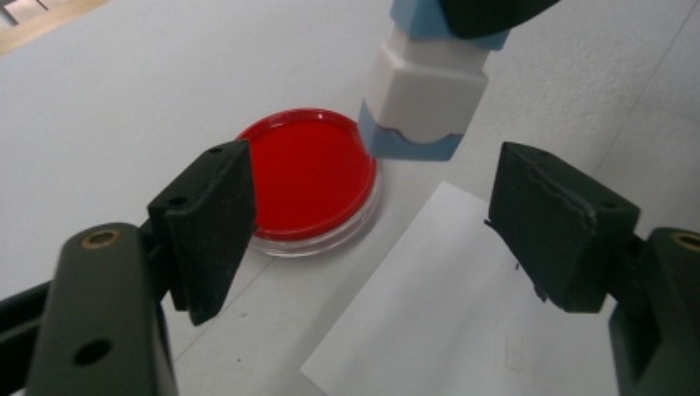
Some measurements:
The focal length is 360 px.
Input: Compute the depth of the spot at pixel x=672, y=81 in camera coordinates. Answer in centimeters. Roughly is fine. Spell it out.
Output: twenty centimetres
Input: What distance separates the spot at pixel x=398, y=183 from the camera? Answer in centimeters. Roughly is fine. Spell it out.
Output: seventeen centimetres
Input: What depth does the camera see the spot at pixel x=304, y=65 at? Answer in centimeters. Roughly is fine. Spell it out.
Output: twenty-three centimetres
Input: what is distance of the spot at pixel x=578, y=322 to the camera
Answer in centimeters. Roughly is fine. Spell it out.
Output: thirteen centimetres
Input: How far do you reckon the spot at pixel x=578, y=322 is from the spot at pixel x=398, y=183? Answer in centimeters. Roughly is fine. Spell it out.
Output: nine centimetres
